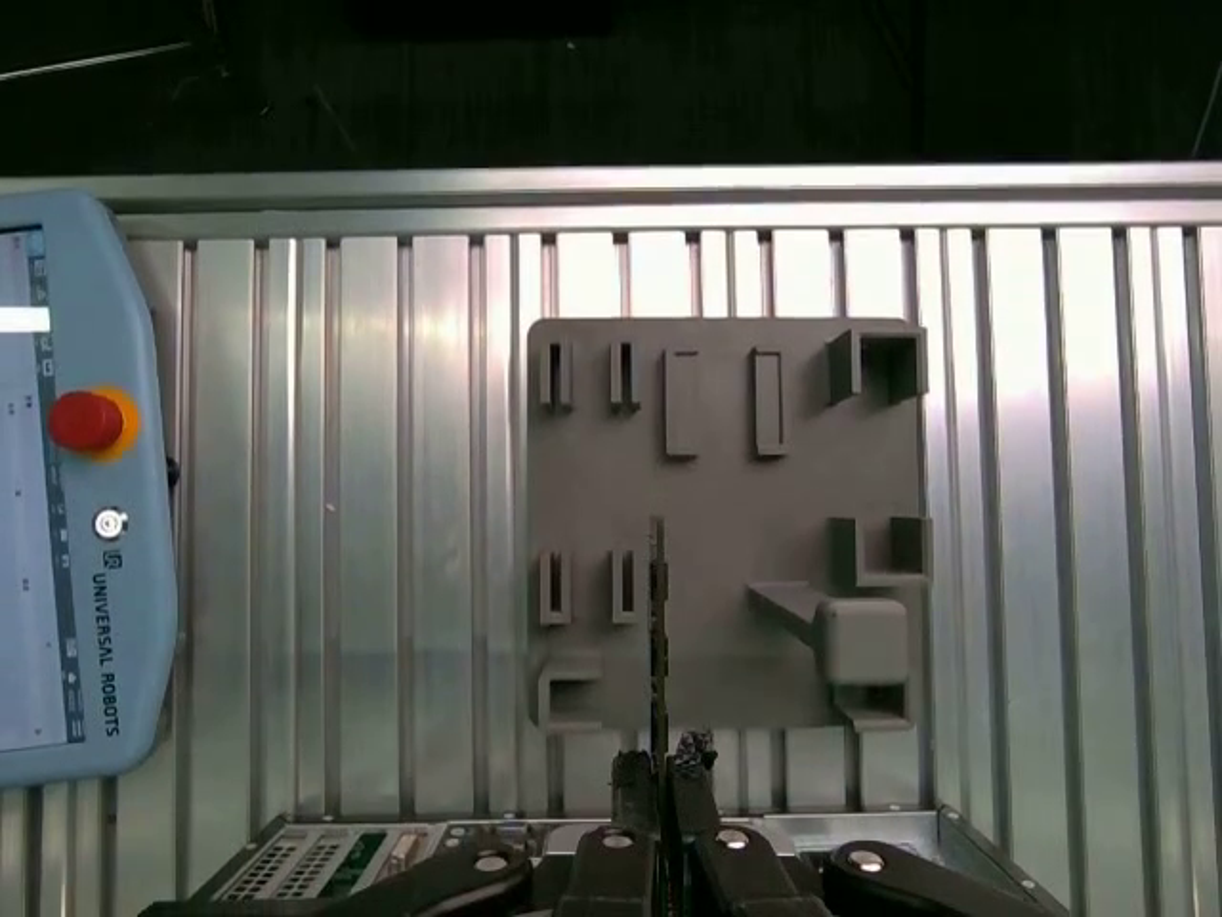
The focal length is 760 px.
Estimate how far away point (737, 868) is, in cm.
10.2
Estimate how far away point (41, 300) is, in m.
0.37
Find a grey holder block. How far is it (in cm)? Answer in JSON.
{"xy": [764, 574], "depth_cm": 39.9}
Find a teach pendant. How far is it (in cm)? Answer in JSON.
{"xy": [75, 497], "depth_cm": 37.0}
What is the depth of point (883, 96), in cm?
124.1
